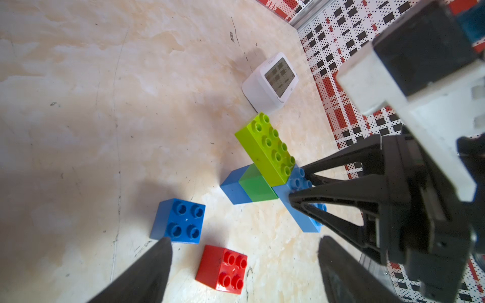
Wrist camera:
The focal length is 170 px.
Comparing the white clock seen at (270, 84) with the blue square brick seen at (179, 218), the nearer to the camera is the blue square brick.
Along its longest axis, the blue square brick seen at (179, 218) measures 0.044m.
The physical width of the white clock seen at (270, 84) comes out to 0.074m.
